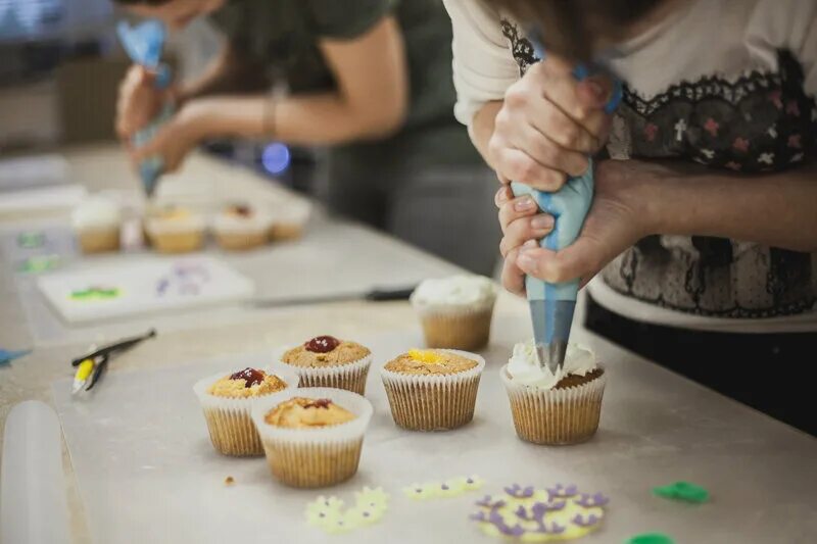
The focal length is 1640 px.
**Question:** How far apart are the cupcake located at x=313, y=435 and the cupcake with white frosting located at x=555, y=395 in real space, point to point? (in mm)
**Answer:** My estimate is 168 mm.

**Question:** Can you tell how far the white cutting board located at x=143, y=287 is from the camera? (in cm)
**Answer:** Somewhere near 154.5 cm.

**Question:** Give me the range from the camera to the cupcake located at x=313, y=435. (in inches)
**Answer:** The depth is 41.2 in.

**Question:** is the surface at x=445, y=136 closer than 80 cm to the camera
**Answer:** no

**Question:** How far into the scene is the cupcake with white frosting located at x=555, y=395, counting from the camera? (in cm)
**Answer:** 109.6 cm or so.

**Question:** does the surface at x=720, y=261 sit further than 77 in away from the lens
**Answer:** no

